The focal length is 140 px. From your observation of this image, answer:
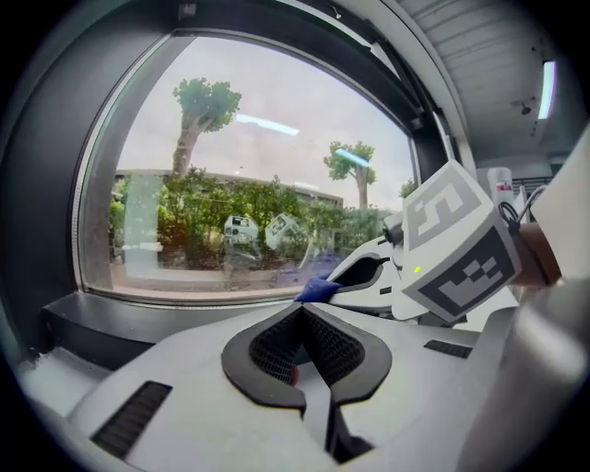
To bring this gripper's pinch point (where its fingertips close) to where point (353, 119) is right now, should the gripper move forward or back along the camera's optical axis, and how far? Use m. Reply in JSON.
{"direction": "forward", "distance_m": 0.200}

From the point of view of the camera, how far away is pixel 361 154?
32.8 cm

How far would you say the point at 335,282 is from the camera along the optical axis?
17.0 centimetres

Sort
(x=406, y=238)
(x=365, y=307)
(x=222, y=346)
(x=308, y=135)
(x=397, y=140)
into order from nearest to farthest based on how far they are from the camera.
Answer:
(x=222, y=346)
(x=406, y=238)
(x=365, y=307)
(x=308, y=135)
(x=397, y=140)

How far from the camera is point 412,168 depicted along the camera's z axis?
0.43m

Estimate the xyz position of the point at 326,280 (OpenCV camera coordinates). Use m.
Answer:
(0.036, 0.056, 0.168)

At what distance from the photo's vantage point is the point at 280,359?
7.3cm

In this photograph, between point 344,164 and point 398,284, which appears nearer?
point 398,284

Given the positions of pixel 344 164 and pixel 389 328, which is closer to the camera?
pixel 389 328

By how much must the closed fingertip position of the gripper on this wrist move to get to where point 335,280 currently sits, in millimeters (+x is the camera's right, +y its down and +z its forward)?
(40, 5, 61)

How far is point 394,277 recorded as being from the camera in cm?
10.0

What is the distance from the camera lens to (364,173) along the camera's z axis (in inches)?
13.23

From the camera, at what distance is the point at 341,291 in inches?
5.63

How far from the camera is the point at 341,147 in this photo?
30.2cm

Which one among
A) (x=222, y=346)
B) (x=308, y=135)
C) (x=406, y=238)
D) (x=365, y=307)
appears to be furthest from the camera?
(x=308, y=135)

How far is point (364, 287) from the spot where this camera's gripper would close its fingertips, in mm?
56

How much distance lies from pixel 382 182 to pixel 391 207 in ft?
0.29

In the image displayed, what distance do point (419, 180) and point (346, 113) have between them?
380mm

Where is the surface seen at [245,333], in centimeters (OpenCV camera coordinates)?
(-2.7, 5.1, 6.1)

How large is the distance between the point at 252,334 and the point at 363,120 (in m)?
0.53

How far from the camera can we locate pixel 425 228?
2.51 inches

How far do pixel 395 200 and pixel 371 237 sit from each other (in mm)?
165

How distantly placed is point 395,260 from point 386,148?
1.505 ft

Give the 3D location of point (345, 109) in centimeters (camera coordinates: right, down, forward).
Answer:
(13.2, -35.3, 29.7)

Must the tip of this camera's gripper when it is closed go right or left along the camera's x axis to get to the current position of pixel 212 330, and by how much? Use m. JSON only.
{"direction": "left", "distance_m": 0.054}

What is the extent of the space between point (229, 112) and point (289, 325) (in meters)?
0.35
